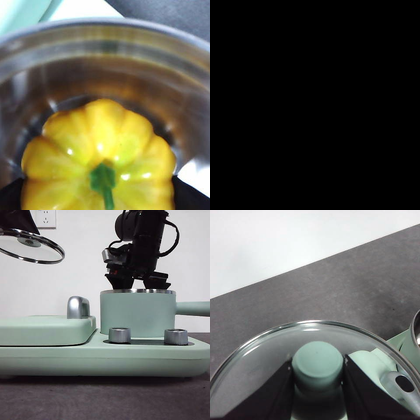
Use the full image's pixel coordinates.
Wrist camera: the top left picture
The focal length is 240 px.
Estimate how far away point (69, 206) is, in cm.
9.6
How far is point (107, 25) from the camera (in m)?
0.083
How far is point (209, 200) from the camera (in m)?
0.094
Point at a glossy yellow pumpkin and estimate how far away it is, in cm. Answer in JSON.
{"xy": [99, 175], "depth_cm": 9.6}
